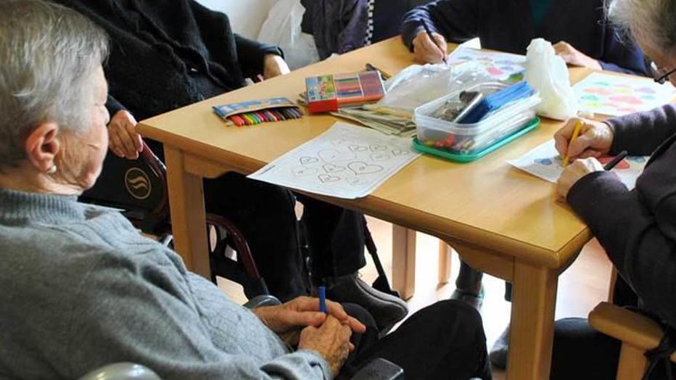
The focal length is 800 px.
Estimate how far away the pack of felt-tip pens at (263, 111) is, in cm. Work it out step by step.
Opposite edges: (218, 117), (299, 106)
Actual size ≈ 16.7 cm
Size in pixels = √((299 − 218)² + (117 − 106)²) = 82 px
Depth = focal length × actual size ÷ size in pixels = 800 × 16.7 ÷ 82 = 162.9 cm
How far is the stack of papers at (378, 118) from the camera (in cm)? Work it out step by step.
Opposite edges: (331, 113), (415, 131)
Actual size ≈ 17.2 cm
Size in pixels = √((415 − 331)² + (131 − 113)²) = 86 px
Depth = focal length × actual size ÷ size in pixels = 800 × 17.2 ÷ 86 = 160.0 cm
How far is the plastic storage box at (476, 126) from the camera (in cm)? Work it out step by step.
Opposite edges: (413, 143), (539, 101)
Actual size ≈ 24.0 cm
Size in pixels = √((539 − 413)² + (143 − 101)²) = 133 px
Depth = focal length × actual size ÷ size in pixels = 800 × 24.0 ÷ 133 = 144.4 cm
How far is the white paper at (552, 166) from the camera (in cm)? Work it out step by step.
Opposite edges: (510, 161), (635, 182)
Actual size ≈ 22.4 cm
Size in pixels = √((635 − 510)² + (182 − 161)²) = 127 px
Depth = focal length × actual size ÷ size in pixels = 800 × 22.4 ÷ 127 = 141.1 cm
